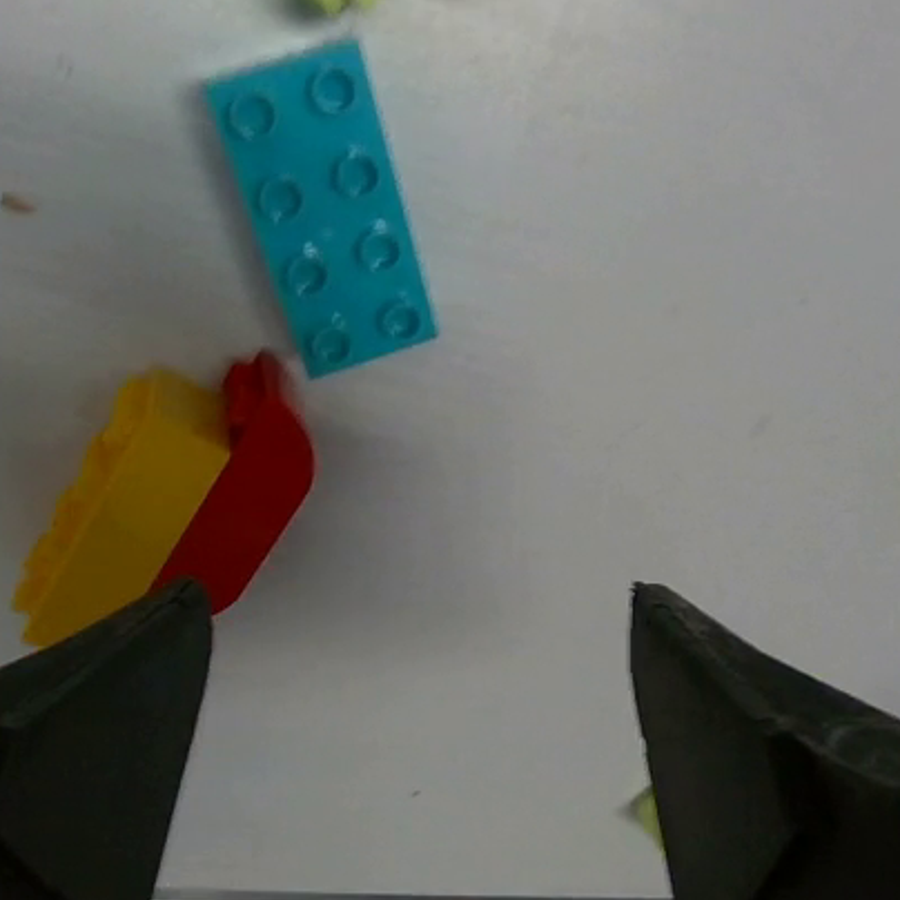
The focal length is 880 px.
| the yellow lego at pixel (150, 466) lateral position vs fingertips | 2.3 inches to the left |
| the yellow lego at pixel (150, 466) along-axis distance ahead of gripper | 1.6 inches |
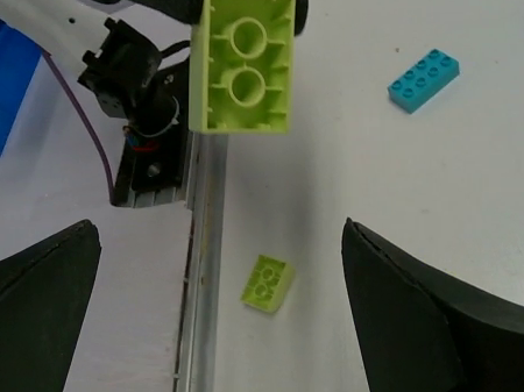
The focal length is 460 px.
| the small lime-green studded plastic brick at pixel (243, 34) lateral position vs fingertips | 0.3 inches to the right |
| the small lime-green studded plastic brick at pixel (243, 34) along-axis distance ahead of gripper | 2.2 inches |
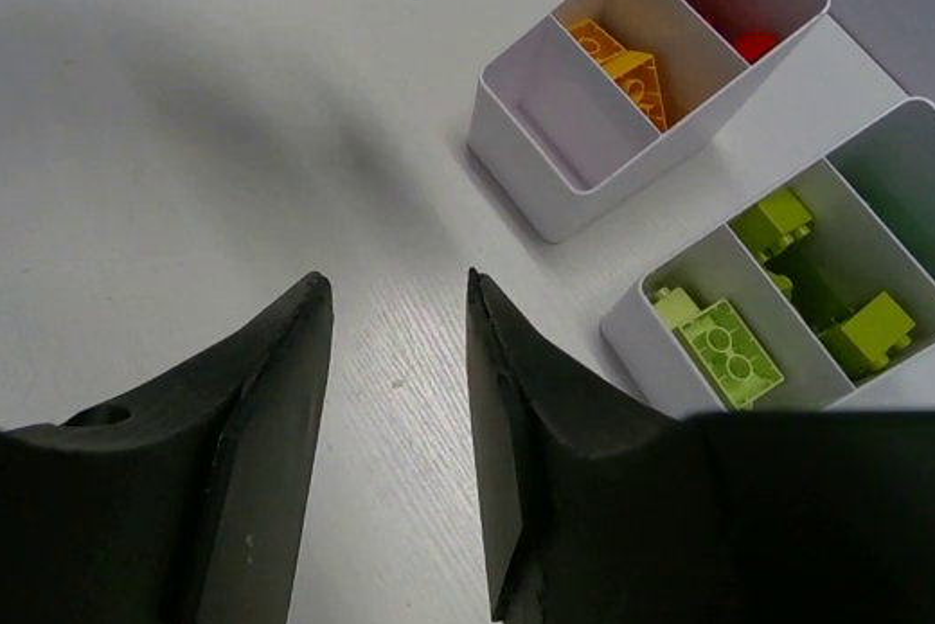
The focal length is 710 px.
| the small lime-green studded plastic brick at pixel (777, 220) lateral position vs fingertips | 6.8 inches to the right |
| the small lime-green studded plastic brick at pixel (777, 220) along-axis distance ahead of gripper | 5.1 inches |
